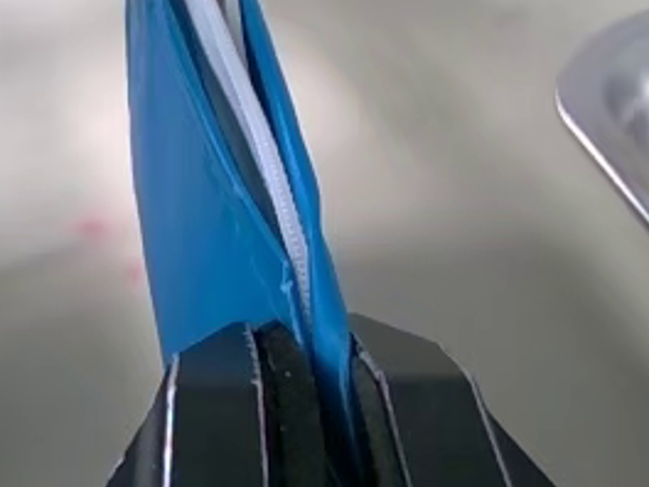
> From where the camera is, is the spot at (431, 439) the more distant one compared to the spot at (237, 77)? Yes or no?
no
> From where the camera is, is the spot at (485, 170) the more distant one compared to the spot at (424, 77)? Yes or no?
no
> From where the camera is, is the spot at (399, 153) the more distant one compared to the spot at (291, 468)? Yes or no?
yes
